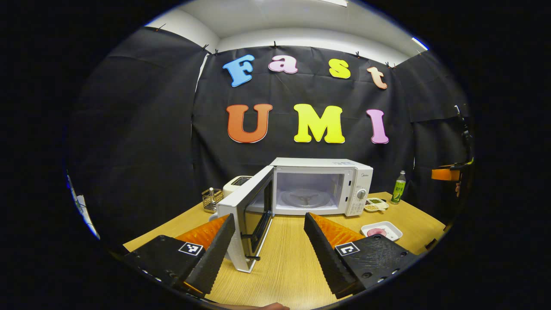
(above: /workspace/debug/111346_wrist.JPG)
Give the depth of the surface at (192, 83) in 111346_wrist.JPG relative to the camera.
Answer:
About 79.0cm.
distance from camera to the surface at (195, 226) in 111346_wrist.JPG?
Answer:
Its depth is about 39.5cm.
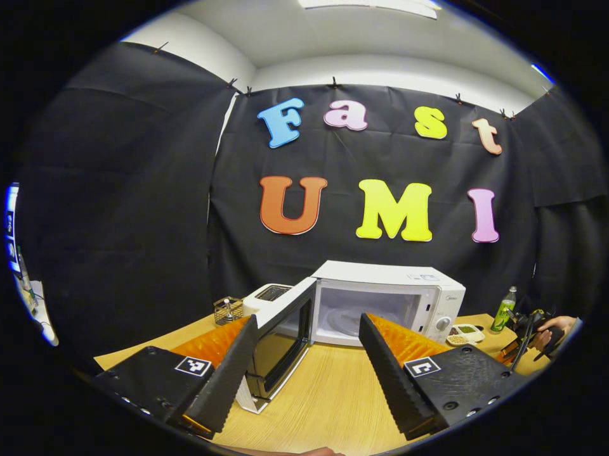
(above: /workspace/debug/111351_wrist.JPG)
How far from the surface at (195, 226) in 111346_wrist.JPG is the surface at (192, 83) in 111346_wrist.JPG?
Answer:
They're about 109.1cm apart.
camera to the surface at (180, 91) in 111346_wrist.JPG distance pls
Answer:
It's roughly 71.2cm from the lens.
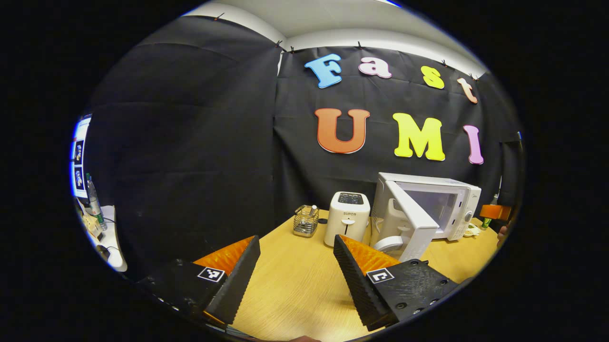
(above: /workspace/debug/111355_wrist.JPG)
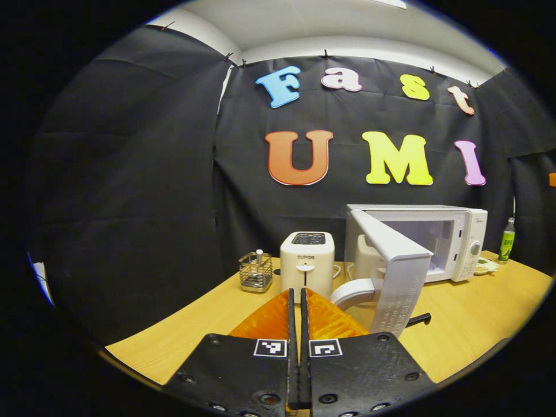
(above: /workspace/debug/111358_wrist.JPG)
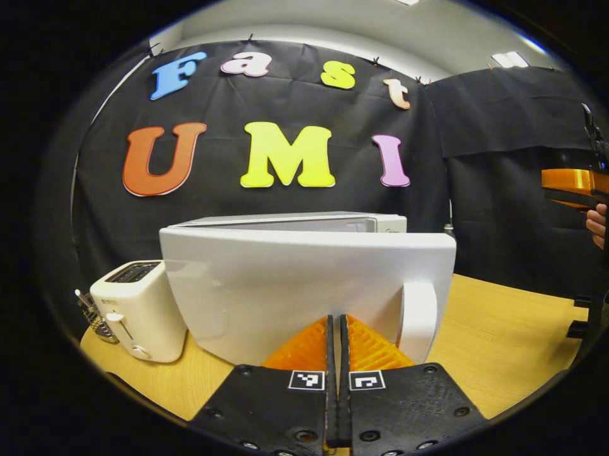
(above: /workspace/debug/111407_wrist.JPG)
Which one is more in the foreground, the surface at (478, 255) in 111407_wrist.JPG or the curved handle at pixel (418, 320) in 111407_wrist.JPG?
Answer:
Looks like the curved handle at pixel (418, 320) in 111407_wrist.JPG.
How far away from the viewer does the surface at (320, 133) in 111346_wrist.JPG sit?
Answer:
The surface at (320, 133) in 111346_wrist.JPG sits about 87.4cm away.
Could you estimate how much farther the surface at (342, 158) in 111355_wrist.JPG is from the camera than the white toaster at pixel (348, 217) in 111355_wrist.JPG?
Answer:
That's about 43.1cm.
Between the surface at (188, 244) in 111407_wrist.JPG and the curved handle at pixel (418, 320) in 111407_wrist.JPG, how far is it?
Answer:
Around 21.0cm.
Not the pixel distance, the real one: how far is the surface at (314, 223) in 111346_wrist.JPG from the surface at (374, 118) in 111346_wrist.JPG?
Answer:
Around 106.7cm, point to point.
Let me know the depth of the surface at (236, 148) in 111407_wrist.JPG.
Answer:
I'd estimate 65.6cm.
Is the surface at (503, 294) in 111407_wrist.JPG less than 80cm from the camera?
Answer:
yes
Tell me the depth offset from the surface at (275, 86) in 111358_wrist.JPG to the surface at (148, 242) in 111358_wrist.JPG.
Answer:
That's about -28.3cm.
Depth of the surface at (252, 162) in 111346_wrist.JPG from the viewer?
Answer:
90.0cm or so.
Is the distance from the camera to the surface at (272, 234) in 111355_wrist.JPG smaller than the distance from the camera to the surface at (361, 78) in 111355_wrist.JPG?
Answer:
yes
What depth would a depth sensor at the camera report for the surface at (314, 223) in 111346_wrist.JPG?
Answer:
About 11.9cm from the camera.
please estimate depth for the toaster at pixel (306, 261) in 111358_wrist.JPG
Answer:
That's 37.3cm.
